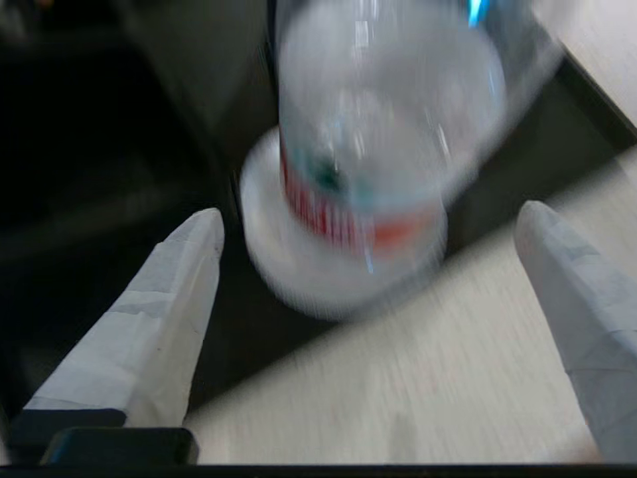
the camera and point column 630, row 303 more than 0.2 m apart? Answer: No.
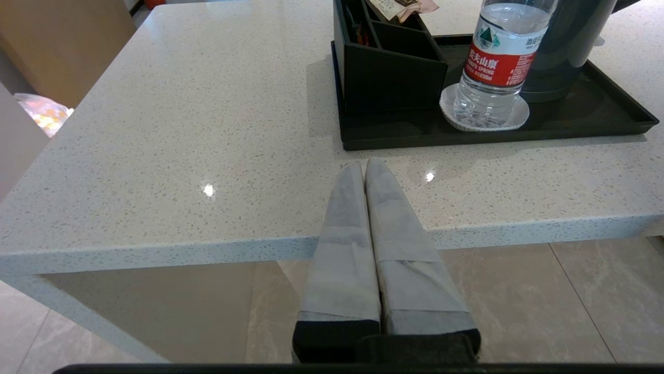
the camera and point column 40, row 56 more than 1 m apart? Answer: Yes.
